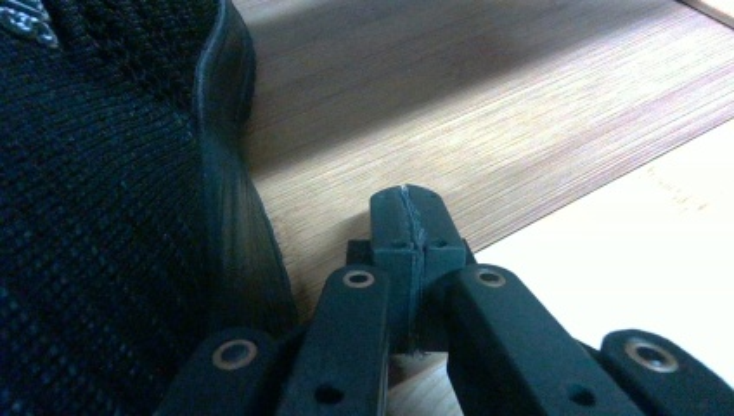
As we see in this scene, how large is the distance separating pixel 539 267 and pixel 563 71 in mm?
88

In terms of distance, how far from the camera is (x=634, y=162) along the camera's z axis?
12.4 centimetres

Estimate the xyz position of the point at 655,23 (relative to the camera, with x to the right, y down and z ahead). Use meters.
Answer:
(0.124, -0.080, 0.161)

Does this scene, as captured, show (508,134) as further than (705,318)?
Yes

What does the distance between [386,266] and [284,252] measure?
0.05m

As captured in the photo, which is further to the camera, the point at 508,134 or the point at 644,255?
the point at 508,134

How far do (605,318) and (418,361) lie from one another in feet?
0.17

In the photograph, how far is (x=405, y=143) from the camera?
136mm

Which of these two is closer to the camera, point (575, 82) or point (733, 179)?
point (733, 179)

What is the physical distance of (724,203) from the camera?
11.6 centimetres

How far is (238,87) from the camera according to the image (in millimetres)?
143

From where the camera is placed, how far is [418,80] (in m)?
0.15

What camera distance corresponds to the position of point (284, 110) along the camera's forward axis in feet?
0.49

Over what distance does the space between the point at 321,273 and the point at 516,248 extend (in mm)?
58

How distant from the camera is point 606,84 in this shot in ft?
0.47

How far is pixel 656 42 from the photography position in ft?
0.51

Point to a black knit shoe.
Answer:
(104,226)

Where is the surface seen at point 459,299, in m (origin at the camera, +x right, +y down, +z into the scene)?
(0.016, 0.016, 0.067)
